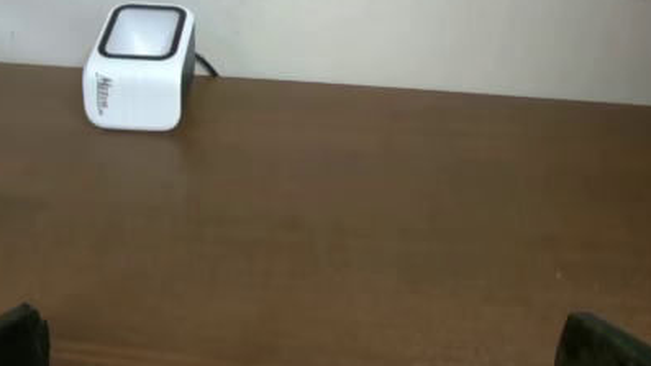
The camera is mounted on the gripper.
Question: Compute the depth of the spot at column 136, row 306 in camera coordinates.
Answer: around 31.9 centimetres

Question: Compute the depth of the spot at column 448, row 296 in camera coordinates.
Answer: around 35.1 centimetres

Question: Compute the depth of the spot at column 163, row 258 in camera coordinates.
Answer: around 35.6 centimetres

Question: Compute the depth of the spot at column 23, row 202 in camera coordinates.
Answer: around 39.2 centimetres

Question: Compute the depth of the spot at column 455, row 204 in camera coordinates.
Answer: around 43.8 centimetres

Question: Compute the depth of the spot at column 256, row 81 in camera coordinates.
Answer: around 61.7 centimetres

